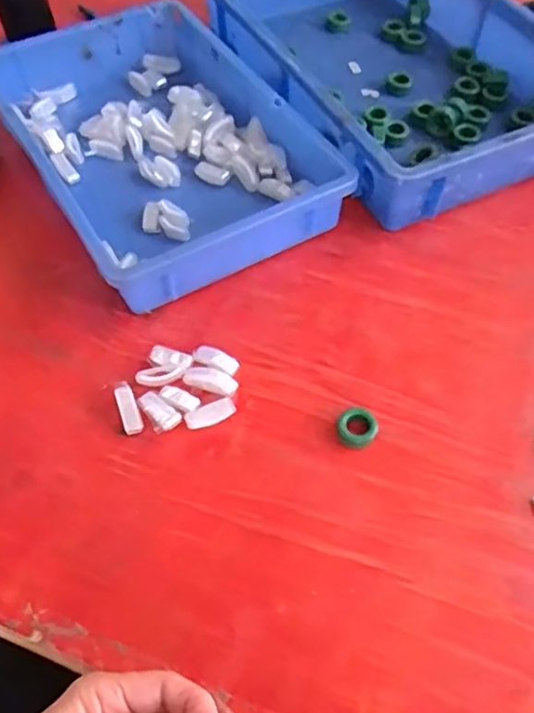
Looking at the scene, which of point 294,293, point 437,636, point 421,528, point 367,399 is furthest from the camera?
point 294,293

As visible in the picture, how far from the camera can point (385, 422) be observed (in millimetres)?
470

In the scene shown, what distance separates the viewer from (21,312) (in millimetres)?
549

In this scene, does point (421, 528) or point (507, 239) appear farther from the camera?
point (507, 239)

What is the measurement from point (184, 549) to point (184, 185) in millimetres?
384

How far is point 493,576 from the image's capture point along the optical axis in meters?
0.401

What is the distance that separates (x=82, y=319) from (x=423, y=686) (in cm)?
39.5

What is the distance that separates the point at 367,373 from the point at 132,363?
0.195 m

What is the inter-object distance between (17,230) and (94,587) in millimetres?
370

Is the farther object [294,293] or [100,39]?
[100,39]

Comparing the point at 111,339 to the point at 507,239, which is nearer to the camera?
the point at 111,339

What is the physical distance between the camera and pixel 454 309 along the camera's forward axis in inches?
21.34

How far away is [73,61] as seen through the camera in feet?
2.340

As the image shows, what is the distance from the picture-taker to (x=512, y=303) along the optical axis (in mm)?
547

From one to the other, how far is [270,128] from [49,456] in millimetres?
391

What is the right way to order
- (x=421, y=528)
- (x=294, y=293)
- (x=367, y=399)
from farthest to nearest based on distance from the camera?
(x=294, y=293) → (x=367, y=399) → (x=421, y=528)

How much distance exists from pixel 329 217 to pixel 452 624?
370mm

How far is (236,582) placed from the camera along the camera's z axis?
1.310ft

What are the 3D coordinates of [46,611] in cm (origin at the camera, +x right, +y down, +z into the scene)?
(-14.7, 17.1, 39.4)

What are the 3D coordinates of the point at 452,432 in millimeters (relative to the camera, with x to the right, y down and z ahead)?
(147, 60, 469)

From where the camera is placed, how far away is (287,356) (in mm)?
519

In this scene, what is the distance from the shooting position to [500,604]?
1.277 feet

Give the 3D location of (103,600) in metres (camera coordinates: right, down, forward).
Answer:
(-0.110, 0.164, 0.394)
